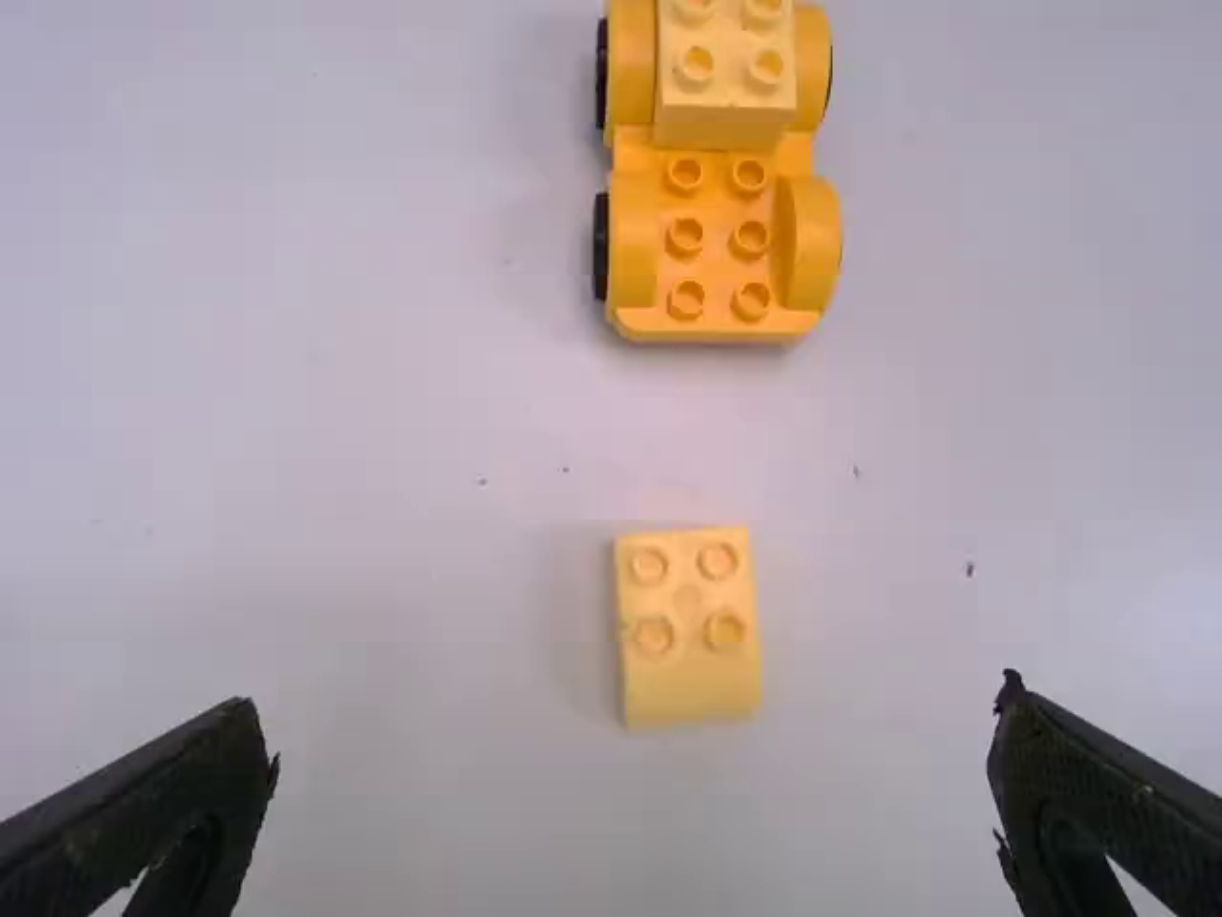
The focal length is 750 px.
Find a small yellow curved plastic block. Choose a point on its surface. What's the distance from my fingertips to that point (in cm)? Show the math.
Where the fingertips would meet: pixel (631, 736), depth ≈ 9.5 cm
Small yellow curved plastic block: pixel (688, 623), depth ≈ 17.2 cm
Ahead = object depth − fingertip depth = 17.2 − 9.5 = 7.7 cm
Right of the fingertips ≈ 1.4 cm
Down from the fingertips ≈ 0.2 cm
Straight-line distance = √(ahead² + right² + down²) = √(7.7² + 1.4² + 0.2²) = 7.8 cm
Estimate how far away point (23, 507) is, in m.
0.183
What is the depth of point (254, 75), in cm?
20.2
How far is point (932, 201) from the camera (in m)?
0.213
